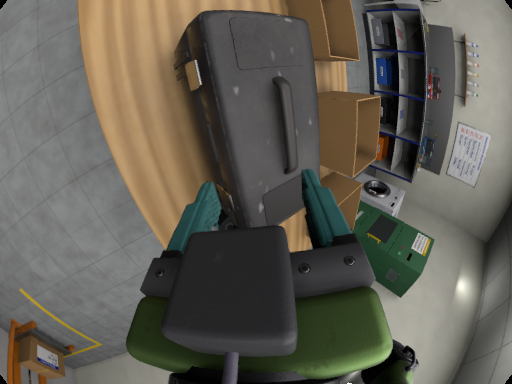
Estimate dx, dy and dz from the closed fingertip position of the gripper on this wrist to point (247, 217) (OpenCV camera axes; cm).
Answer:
(-1.7, 4.6, 17.0)

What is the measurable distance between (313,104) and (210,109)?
18.7 centimetres

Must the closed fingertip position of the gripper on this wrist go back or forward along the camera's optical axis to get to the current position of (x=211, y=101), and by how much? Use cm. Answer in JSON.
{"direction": "forward", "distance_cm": 7.2}

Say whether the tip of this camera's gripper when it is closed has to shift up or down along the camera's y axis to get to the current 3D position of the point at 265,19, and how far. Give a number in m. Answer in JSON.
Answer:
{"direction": "up", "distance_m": 0.245}

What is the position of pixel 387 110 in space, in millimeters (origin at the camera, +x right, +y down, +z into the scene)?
(2140, -1327, 2364)

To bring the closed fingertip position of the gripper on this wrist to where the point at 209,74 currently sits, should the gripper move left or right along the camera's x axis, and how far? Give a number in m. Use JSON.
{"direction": "left", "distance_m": 0.061}

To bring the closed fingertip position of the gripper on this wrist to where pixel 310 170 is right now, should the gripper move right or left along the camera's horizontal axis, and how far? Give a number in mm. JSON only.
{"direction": "right", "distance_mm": 40}

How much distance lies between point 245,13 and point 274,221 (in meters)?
0.359

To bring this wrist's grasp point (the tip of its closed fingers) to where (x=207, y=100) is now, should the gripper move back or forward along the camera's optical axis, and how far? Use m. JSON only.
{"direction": "forward", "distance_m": 0.080}

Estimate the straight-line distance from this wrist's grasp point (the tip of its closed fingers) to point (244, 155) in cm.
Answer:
12.5

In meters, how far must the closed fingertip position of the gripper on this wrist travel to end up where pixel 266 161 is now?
0.149

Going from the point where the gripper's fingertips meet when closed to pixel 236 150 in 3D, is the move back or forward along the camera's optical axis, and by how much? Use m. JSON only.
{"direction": "forward", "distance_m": 0.102}

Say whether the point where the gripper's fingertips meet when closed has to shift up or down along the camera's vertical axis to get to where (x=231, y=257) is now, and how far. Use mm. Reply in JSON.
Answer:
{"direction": "down", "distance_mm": 19}

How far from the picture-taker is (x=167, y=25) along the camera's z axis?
245mm

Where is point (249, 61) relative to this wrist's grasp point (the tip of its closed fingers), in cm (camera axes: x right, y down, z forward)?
(-1.1, -17.2, 5.3)

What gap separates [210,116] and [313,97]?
0.617 feet

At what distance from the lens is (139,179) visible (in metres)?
0.350

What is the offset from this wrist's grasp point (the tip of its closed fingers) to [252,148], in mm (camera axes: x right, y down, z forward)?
(-7, -62, 116)

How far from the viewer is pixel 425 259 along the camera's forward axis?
4.432 feet

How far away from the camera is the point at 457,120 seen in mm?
1546
